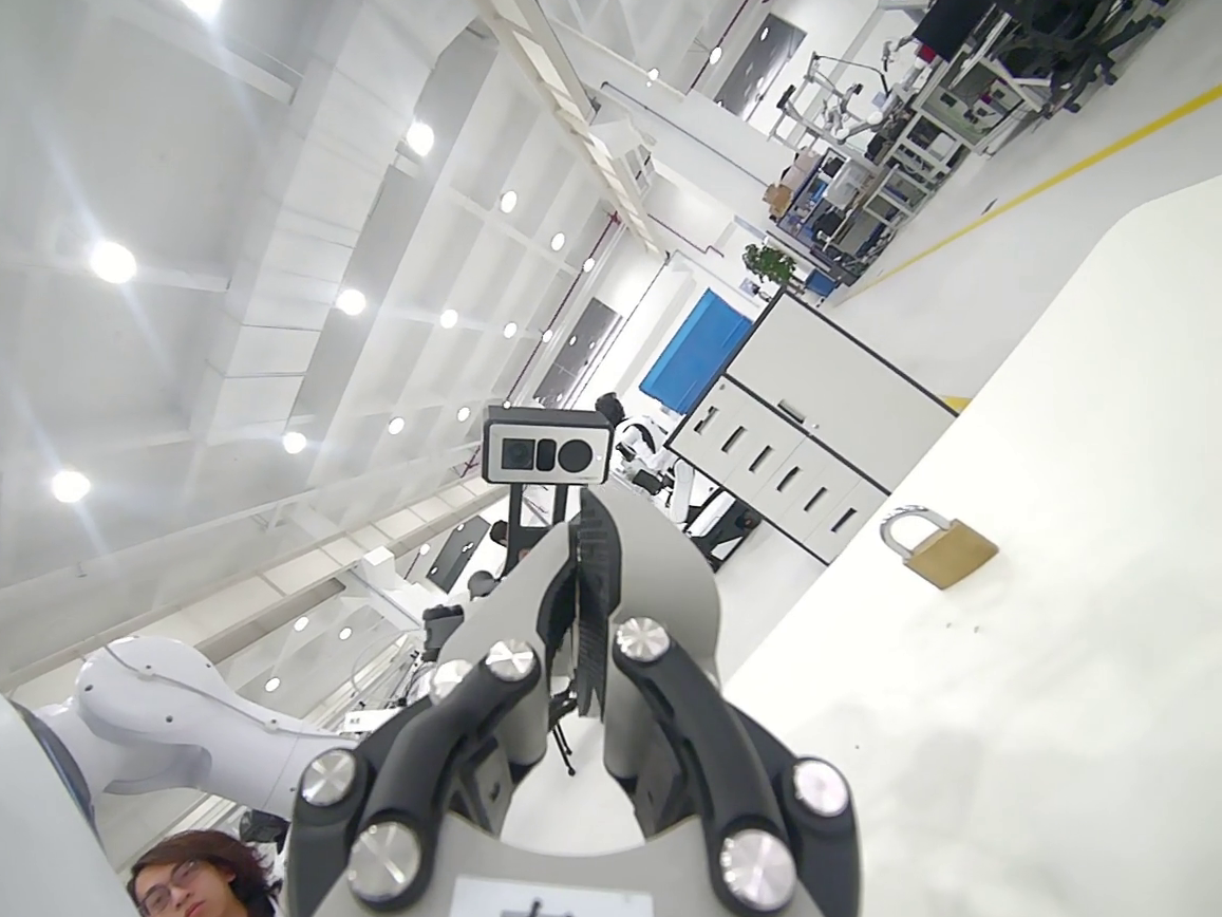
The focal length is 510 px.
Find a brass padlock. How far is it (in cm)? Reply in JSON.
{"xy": [947, 556], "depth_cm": 31.7}
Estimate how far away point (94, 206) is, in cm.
237.2
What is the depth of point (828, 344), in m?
2.242
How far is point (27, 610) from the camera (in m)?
3.145
